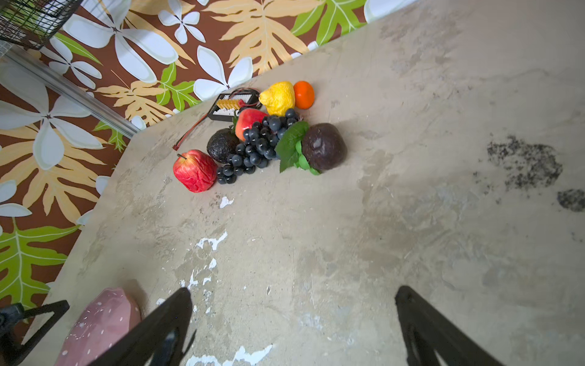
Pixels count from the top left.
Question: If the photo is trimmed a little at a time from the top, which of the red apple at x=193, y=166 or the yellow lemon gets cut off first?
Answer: The yellow lemon.

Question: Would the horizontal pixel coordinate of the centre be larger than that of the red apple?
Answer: Yes.

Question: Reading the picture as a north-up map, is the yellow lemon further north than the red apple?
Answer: Yes.

